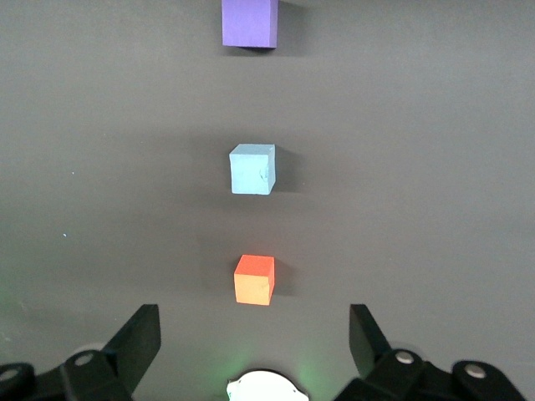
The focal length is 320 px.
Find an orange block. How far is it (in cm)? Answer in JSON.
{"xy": [255, 271], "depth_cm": 55.9}
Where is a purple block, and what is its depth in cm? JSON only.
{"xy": [249, 20], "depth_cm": 39.1}
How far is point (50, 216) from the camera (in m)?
0.651
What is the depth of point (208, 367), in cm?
74.6
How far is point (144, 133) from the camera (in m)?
0.541
